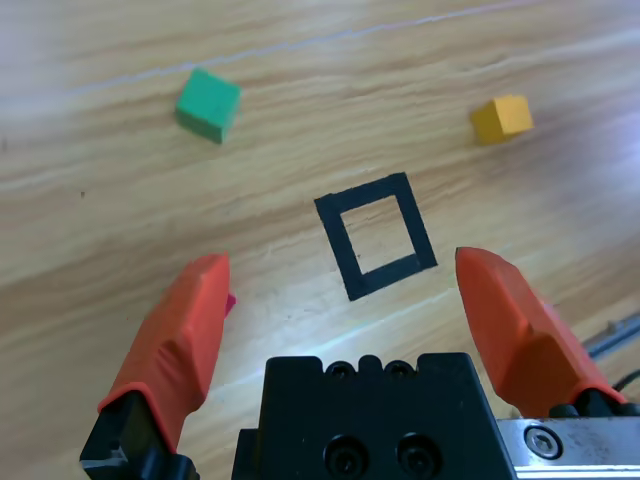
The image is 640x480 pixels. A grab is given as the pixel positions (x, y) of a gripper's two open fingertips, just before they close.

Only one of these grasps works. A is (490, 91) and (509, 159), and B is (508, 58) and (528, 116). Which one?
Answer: A

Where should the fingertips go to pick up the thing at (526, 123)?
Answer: [[481, 99], [503, 152]]

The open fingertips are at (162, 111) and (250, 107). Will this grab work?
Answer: Yes

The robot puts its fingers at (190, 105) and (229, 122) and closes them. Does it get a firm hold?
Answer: No

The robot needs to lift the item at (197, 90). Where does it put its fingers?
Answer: [[175, 97], [243, 129]]

